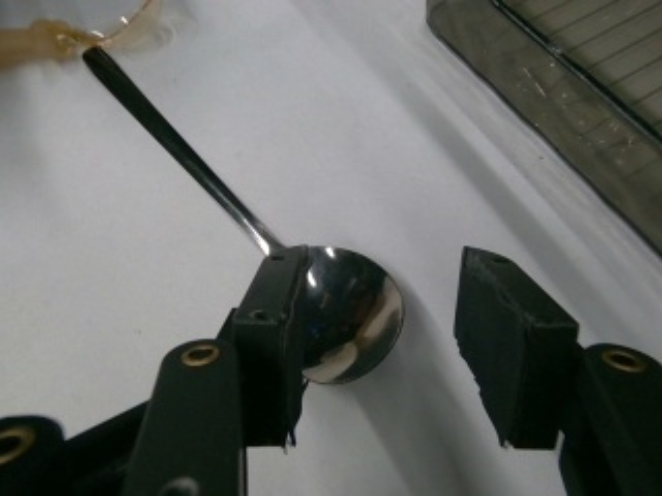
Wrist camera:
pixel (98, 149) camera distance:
17.5 centimeters
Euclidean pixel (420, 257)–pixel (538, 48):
7.0 centimeters
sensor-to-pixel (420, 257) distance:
13.8 centimeters
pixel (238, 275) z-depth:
14.3 centimeters
